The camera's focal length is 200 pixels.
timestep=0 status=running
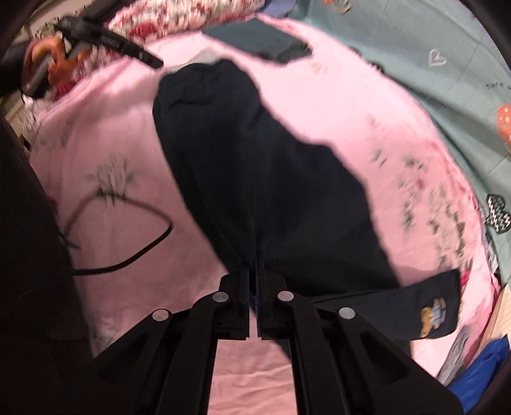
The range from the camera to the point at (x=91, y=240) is 16.6 centimetres.
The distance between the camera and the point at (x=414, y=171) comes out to 26.0 centimetres.
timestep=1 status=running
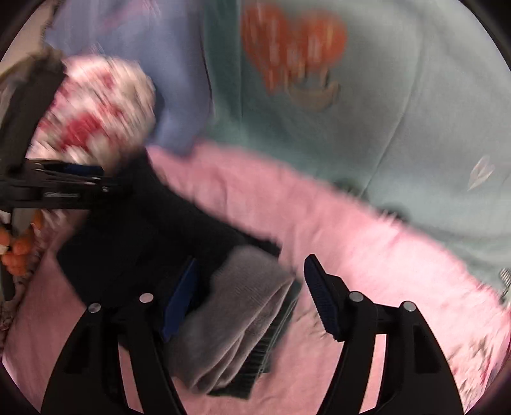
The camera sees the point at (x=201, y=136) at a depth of 28.7 centimetres.
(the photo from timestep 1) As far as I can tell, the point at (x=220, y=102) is 31.7 centimetres from the camera.
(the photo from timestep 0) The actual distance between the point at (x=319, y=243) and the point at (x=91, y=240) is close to 24.3 centimetres.
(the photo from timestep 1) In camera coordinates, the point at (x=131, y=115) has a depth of 24.3 centimetres.
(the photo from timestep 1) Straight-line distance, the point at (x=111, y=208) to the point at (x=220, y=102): 25.5 centimetres.
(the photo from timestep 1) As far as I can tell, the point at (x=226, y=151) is 27.5 centimetres from the camera.
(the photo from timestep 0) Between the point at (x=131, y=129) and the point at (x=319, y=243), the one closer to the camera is the point at (x=319, y=243).
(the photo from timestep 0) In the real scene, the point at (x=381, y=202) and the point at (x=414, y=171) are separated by 12.3 centimetres, point to point.
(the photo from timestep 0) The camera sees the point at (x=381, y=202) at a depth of 23.9 centimetres.
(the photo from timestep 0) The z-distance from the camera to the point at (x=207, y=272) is 17.6 centimetres.
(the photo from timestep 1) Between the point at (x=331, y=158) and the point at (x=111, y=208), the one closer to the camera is the point at (x=111, y=208).
